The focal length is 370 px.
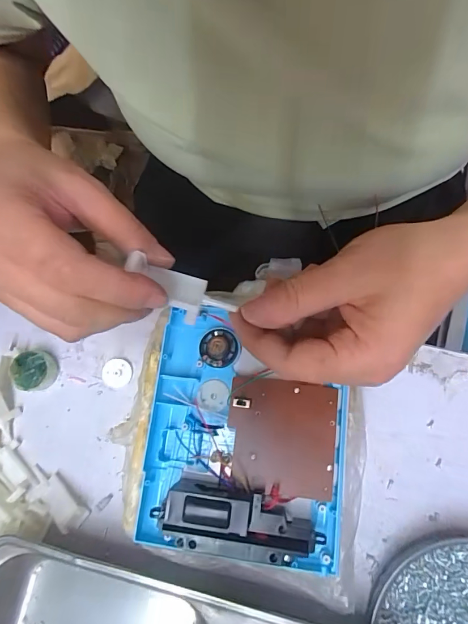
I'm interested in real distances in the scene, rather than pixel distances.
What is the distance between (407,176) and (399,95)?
54 millimetres

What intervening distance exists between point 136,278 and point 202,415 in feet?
0.44

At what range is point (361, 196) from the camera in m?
0.27

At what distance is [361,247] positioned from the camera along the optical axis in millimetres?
184

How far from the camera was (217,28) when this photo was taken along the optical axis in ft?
0.62

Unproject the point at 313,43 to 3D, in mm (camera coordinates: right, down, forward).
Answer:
(40, -135, 189)

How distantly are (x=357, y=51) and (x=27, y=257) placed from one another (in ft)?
0.61

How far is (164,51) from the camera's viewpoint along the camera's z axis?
0.669 ft

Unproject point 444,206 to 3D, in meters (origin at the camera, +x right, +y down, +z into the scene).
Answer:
(0.206, -0.103, 0.364)

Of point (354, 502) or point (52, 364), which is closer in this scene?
point (354, 502)

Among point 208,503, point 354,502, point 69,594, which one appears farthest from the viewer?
point 69,594

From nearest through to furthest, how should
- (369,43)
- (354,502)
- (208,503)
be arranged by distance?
(369,43) → (208,503) → (354,502)

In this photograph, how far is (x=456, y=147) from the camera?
224mm

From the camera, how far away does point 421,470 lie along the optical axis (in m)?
0.27

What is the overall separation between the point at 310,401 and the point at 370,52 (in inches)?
8.05

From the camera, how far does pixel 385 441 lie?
0.28 meters

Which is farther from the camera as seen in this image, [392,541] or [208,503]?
[392,541]

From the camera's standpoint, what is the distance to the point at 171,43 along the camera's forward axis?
0.20 meters

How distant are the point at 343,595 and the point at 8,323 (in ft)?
1.11

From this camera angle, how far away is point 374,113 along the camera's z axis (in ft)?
0.69

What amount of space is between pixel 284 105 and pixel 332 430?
0.21 metres

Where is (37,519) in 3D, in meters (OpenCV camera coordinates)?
(-0.151, 0.159, 0.283)

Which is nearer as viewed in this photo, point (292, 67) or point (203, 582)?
point (292, 67)
